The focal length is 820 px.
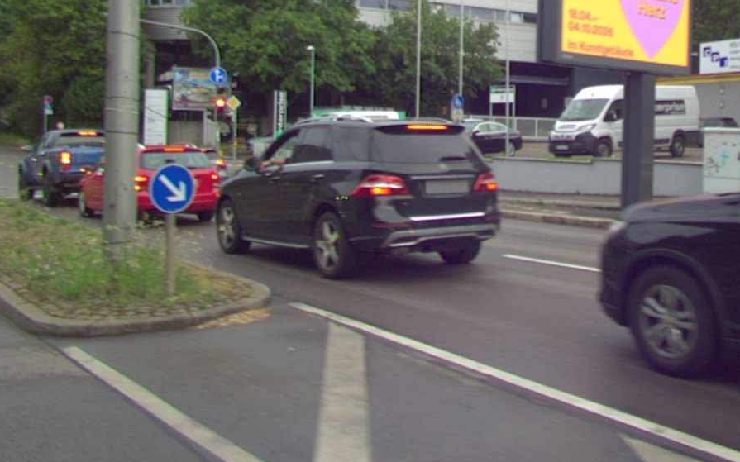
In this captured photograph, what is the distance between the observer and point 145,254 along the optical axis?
29.6ft

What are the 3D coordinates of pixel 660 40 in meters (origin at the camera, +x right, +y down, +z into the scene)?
(6.30, -4.00, 16.99)

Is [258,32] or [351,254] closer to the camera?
[351,254]

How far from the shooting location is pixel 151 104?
60.5 m

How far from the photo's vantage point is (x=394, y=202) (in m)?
8.72

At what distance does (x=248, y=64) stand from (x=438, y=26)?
14.8 m

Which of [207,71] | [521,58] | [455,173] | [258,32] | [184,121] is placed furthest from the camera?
[184,121]

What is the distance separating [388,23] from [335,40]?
33.1ft

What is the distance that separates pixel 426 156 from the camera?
8.83 meters

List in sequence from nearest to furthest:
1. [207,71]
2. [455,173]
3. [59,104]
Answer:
1. [455,173]
2. [207,71]
3. [59,104]

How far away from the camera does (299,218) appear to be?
9811mm

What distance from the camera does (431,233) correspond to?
889 centimetres

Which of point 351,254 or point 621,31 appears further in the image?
point 621,31

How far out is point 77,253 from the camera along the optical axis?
9753 mm

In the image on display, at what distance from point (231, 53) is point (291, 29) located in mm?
4116

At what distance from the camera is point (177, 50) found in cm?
7506

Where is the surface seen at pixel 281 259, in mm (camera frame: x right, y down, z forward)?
(-1021, 323, 10499)

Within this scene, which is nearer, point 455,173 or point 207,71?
point 455,173

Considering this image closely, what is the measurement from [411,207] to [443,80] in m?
52.1

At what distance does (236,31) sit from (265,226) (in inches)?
1852

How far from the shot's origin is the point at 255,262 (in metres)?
10.3

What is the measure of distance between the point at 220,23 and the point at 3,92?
101 ft

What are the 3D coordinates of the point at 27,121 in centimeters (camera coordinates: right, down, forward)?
(-2674, -880, 7160)
